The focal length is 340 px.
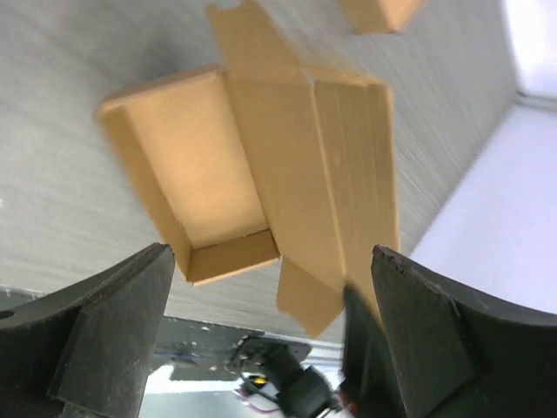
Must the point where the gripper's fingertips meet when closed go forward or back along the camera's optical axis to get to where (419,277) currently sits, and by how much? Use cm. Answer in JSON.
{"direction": "back", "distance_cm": 4.6}

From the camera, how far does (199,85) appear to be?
0.28m

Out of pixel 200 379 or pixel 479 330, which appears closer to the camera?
pixel 479 330

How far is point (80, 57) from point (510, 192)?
836 millimetres

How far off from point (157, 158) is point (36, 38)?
0.12 meters

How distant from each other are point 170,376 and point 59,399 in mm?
499

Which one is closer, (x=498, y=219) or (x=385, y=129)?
(x=385, y=129)

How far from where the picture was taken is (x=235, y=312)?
1.746 ft

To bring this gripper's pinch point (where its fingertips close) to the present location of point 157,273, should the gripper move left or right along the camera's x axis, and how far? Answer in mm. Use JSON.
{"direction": "left", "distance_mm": 43}

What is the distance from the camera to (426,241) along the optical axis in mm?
794

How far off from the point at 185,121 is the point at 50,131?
11.6 centimetres

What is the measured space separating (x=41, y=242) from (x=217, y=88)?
0.23m

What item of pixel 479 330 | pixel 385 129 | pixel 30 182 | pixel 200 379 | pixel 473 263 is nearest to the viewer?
pixel 479 330

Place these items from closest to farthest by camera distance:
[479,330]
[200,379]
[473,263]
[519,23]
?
[479,330]
[200,379]
[519,23]
[473,263]

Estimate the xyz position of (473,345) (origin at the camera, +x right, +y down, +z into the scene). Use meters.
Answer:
(0.042, 0.029, 0.073)

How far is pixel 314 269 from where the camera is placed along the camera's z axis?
280mm

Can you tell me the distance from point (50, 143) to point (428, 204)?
67.5 cm

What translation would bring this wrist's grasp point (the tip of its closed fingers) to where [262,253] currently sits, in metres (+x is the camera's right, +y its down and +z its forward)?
(-0.014, 0.025, 0.198)

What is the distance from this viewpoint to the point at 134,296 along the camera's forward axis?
0.11 metres

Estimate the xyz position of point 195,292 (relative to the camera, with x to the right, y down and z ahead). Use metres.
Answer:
(-0.115, 0.111, 0.467)

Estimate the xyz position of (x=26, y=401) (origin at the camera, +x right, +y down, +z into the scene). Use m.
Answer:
(-0.049, 0.037, 0.065)

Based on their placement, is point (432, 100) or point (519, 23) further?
point (519, 23)

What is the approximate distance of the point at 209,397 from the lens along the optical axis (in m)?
0.59

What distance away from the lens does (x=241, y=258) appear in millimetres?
350

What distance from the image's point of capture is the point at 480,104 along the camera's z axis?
2.185ft

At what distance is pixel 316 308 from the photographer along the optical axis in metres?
0.28

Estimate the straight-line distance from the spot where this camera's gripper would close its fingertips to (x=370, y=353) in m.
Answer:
0.14
